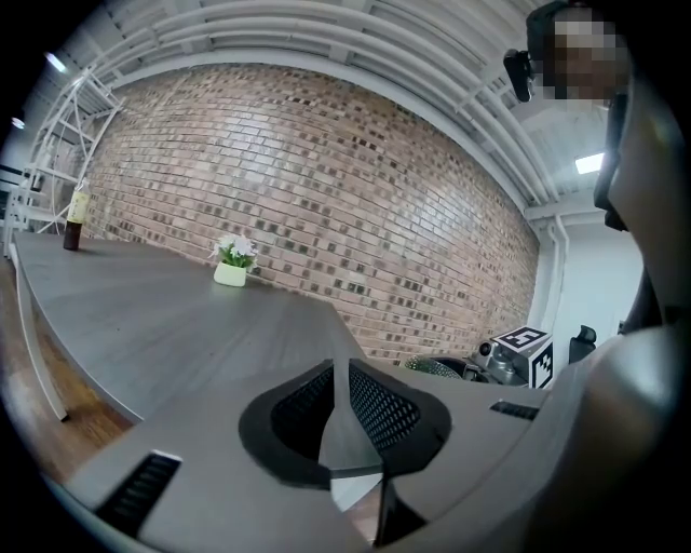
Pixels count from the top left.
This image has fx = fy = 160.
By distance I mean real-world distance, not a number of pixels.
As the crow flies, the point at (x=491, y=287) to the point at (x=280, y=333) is 184 centimetres.
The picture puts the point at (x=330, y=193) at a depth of 86 centimetres.
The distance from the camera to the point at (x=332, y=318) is 62 centimetres.
